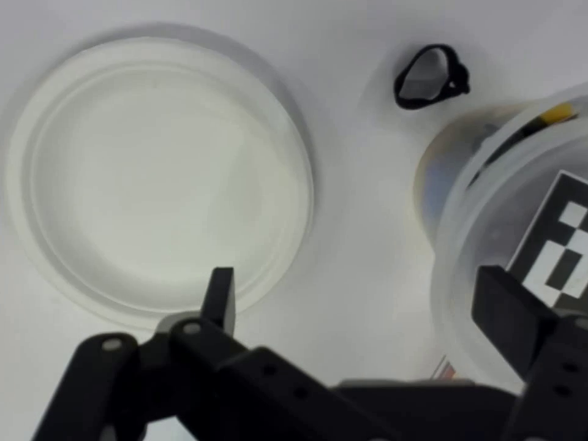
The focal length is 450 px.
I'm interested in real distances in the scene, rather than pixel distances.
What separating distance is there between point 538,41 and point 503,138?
92 mm

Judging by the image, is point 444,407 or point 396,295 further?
point 396,295

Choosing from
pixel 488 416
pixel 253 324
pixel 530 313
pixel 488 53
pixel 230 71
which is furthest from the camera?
pixel 253 324

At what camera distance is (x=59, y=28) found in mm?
201

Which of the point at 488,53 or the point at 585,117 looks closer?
the point at 585,117

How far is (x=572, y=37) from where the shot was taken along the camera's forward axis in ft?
0.727

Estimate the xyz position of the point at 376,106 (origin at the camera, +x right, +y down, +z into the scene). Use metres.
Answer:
(0.041, -0.056, 0.224)

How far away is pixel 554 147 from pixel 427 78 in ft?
0.253

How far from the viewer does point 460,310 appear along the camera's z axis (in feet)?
0.584

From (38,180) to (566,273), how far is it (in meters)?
0.235

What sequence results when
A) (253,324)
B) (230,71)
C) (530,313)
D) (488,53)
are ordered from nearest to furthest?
(530,313), (230,71), (488,53), (253,324)

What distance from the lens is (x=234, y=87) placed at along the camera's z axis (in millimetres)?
203

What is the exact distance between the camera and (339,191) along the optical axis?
23.9 cm

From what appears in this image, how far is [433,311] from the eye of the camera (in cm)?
17.7

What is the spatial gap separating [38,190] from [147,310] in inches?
3.26

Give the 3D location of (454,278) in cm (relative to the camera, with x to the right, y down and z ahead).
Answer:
(6.1, 2.2, 17.4)

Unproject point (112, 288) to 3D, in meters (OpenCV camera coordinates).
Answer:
(-0.098, 0.037, 0.237)

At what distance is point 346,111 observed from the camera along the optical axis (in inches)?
8.82

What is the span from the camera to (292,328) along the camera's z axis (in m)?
0.267

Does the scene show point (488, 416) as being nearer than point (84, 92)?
Yes

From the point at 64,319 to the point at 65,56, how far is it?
0.474ft

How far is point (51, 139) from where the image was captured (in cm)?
20.9

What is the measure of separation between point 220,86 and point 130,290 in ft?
0.392
